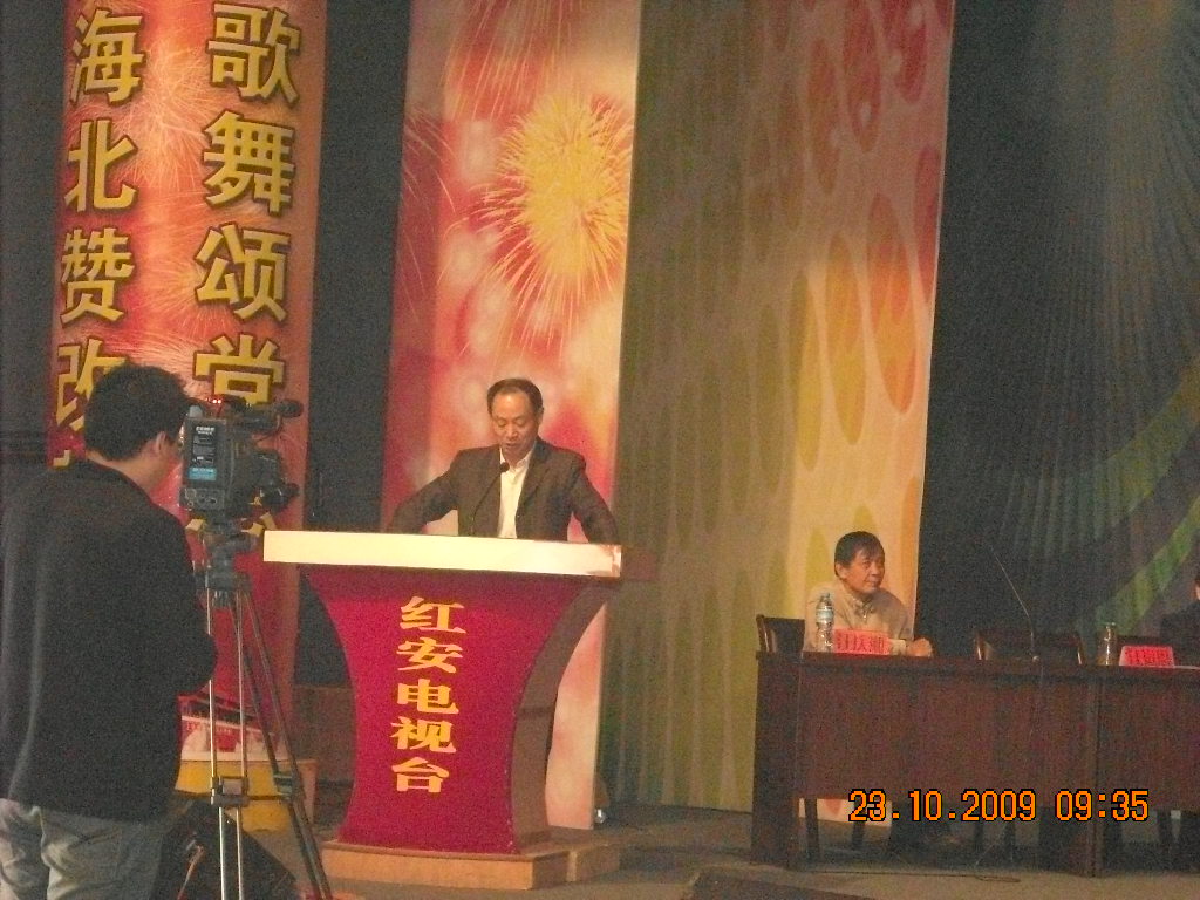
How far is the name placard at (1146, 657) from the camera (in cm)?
1372.0
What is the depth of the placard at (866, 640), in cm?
1327.6
